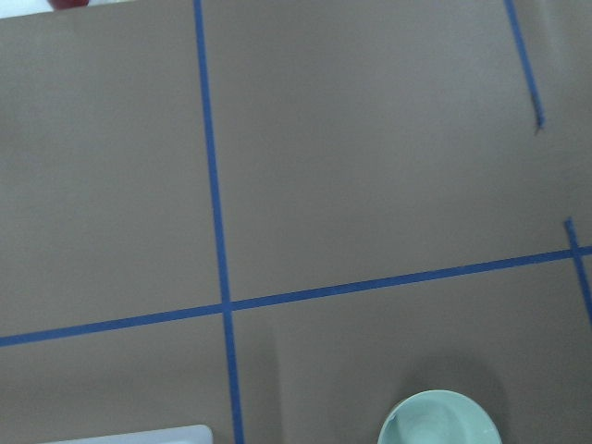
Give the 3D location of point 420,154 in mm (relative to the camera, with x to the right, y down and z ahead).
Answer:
(147, -83, 511)

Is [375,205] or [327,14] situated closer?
[375,205]

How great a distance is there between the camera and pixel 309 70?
20.97 inches

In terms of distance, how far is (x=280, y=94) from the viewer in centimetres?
52.6

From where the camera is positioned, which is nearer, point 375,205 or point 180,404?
point 180,404

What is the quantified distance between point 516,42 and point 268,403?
529 mm

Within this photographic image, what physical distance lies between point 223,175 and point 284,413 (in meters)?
0.27

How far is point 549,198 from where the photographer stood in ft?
1.65

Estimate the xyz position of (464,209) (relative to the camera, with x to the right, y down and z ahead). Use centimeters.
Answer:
(19.5, -1.7, 49.8)

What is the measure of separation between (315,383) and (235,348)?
0.307ft

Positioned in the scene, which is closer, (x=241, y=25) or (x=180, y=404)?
(x=180, y=404)

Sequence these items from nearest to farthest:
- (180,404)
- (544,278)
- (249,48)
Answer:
(180,404) → (544,278) → (249,48)

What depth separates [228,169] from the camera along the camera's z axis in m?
0.51

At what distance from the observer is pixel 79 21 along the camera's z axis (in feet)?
1.78

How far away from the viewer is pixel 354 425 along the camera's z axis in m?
0.45

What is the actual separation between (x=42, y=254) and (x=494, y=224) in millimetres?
514

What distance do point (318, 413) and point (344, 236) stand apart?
0.626 feet

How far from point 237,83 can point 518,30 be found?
365 mm

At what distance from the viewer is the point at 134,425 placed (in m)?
0.45

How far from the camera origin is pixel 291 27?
1.787 ft

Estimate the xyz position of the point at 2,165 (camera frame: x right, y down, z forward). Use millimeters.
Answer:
(-346, -70, 504)

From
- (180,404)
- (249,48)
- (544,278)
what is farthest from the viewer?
(249,48)

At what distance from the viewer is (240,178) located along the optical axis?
0.50 m
